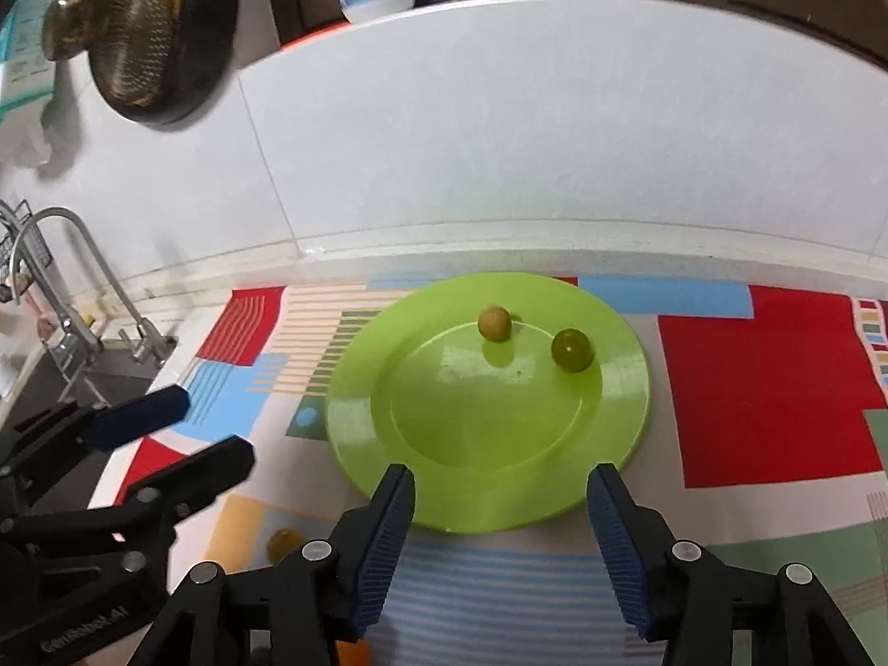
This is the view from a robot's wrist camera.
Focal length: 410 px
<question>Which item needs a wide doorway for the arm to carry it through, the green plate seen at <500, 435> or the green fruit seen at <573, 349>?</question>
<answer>the green plate</answer>
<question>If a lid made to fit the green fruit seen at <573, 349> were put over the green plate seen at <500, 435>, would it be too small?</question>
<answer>yes</answer>
